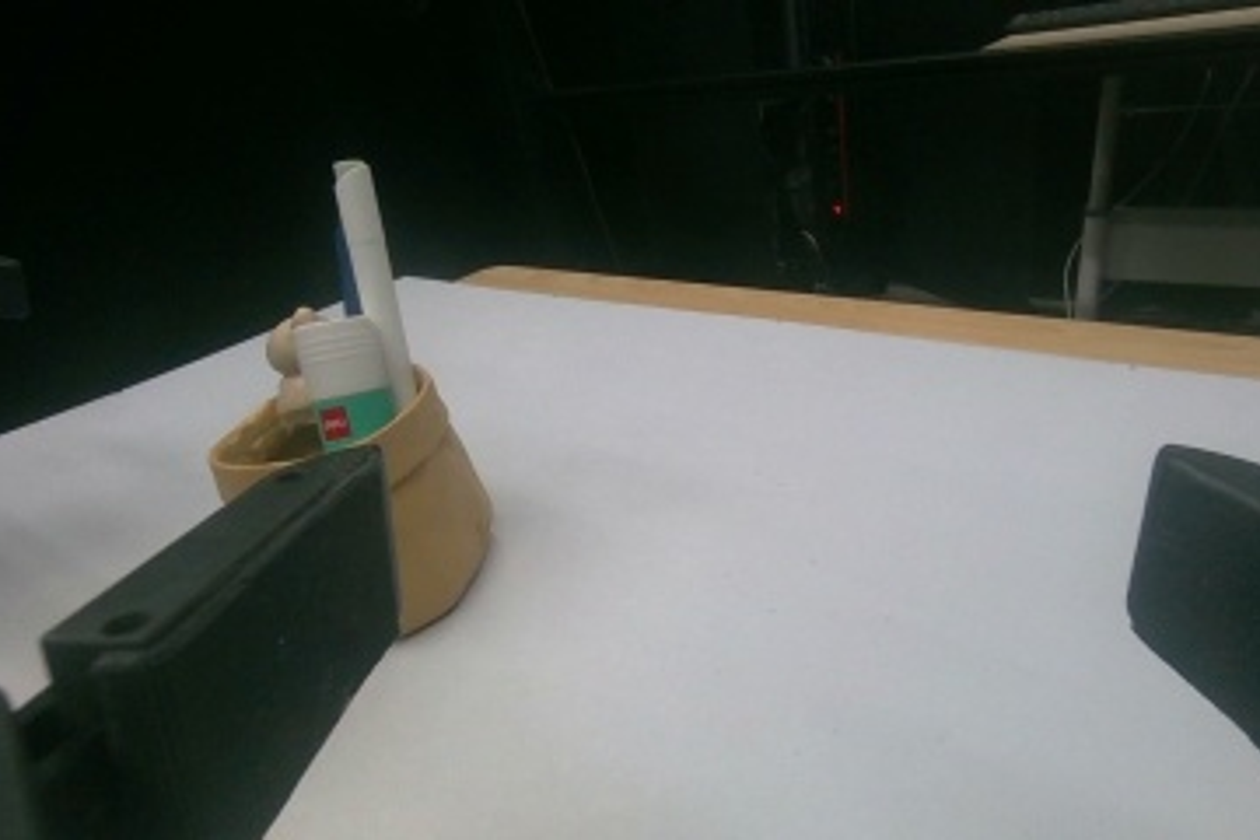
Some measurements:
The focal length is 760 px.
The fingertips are 0.117 metres off the tabletop.
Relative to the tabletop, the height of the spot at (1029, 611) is 0.000 metres.
